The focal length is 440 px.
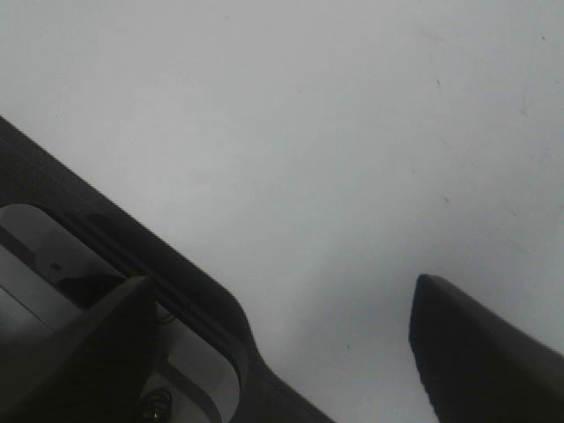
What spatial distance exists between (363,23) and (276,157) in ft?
0.369

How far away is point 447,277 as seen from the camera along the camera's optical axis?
29.0 cm

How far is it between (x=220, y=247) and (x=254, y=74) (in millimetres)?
123

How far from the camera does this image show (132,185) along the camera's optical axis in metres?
0.309

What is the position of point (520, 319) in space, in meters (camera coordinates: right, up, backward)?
(0.153, -0.080, -0.285)

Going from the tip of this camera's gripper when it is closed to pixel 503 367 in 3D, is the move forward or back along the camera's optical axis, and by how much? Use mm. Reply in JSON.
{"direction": "back", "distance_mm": 43}

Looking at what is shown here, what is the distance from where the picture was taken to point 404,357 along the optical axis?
11.26 inches

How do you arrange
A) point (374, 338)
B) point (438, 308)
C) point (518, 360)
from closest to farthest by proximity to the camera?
1. point (518, 360)
2. point (438, 308)
3. point (374, 338)

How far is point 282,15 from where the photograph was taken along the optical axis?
1.029ft

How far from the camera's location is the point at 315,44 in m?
0.310

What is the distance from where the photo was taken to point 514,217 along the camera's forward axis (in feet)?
0.957

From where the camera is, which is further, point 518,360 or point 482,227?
point 482,227

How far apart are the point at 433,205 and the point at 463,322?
8.40 inches

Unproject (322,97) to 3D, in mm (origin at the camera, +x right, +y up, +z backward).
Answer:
(29, 67, -306)

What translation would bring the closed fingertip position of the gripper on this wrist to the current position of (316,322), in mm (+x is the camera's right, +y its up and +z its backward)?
(23, -53, -171)

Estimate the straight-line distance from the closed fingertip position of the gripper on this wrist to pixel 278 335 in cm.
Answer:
18.3

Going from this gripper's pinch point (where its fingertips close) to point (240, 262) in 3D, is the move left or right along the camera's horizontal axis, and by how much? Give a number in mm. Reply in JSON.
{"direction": "left", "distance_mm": 29}

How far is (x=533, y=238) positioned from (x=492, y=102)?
0.309 ft

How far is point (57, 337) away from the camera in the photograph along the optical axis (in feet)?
0.275

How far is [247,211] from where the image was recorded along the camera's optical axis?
0.302 m

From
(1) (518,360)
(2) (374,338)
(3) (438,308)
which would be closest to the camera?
(1) (518,360)

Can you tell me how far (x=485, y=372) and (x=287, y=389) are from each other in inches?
9.04

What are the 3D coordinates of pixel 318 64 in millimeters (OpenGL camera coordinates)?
(26, 91, -309)

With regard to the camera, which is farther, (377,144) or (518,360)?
(377,144)

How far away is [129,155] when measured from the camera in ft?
1.020

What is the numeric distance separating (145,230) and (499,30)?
0.280 m
